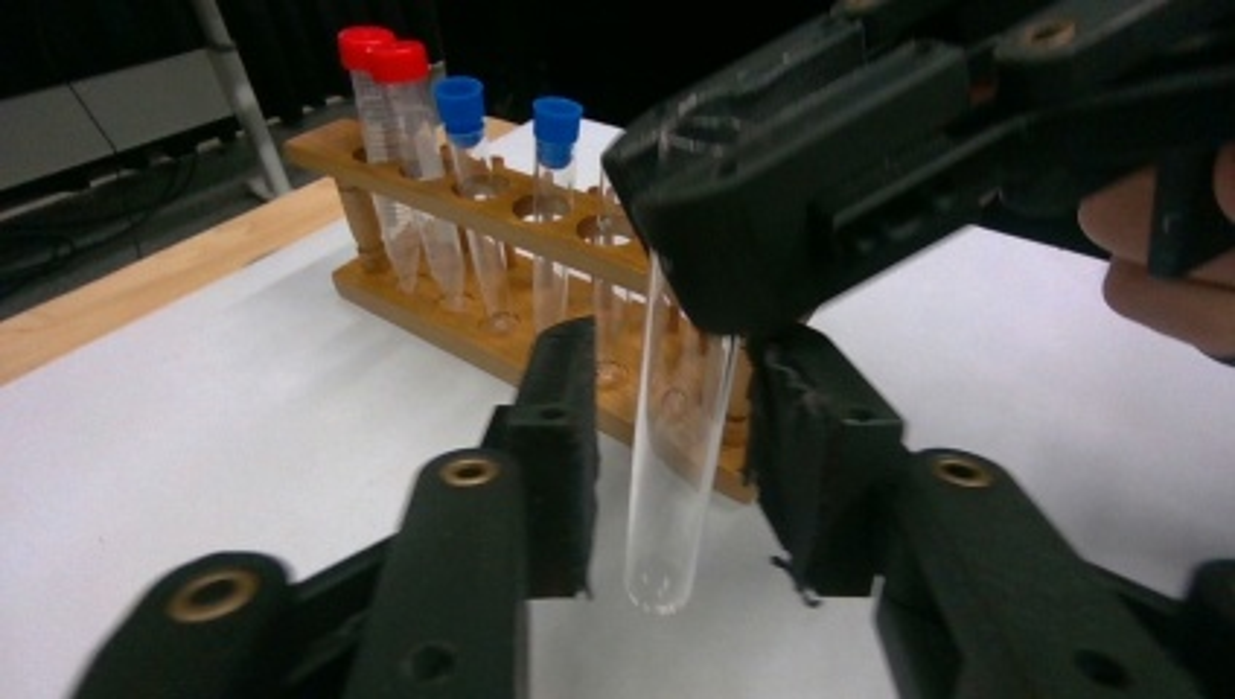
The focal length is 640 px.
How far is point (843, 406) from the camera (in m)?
0.073
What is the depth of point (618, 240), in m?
0.219
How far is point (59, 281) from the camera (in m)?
1.432
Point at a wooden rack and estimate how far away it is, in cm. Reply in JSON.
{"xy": [327, 149], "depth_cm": 27.6}
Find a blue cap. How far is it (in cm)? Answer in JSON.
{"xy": [554, 109], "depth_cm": 21.1}
